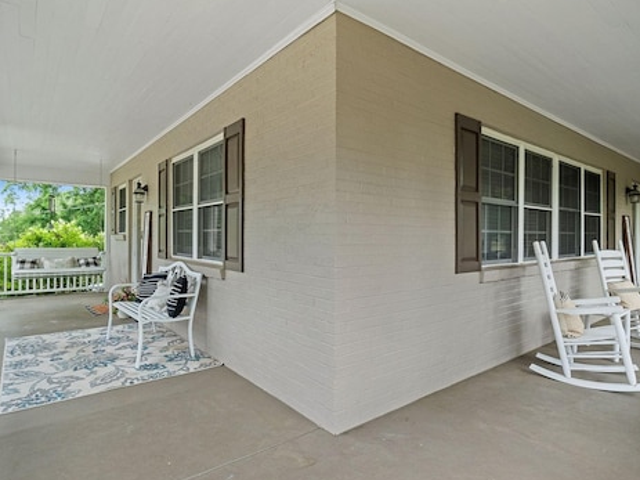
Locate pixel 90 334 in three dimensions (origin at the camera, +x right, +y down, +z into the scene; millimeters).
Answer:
(-2862, 1168, 4914)

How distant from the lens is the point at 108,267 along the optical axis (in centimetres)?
869

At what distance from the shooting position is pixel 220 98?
12.8 feet

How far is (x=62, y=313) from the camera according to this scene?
635cm

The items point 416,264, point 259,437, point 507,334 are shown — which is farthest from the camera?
point 507,334

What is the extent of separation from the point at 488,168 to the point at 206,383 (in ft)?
10.6

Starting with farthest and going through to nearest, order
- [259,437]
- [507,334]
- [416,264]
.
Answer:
[507,334] → [416,264] → [259,437]

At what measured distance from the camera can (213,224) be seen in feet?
13.7

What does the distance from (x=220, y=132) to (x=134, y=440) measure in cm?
274

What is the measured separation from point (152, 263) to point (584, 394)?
551 centimetres

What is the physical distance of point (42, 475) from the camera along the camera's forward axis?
2.02 metres

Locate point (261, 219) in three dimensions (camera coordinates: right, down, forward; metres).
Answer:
(-0.47, -0.17, 3.17)

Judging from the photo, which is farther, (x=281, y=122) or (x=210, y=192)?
(x=210, y=192)

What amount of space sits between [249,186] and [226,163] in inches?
21.6

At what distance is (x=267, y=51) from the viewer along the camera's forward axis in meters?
3.07

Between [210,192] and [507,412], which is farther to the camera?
[210,192]

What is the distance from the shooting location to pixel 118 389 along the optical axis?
125 inches

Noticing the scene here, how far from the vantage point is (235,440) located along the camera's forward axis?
2367 millimetres

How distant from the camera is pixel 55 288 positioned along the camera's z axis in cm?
873

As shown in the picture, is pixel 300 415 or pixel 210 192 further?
pixel 210 192

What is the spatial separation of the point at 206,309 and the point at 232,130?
6.07 feet

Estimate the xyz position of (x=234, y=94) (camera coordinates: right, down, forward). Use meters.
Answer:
(-0.79, -1.35, 3.65)

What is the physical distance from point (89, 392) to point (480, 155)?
12.6 ft
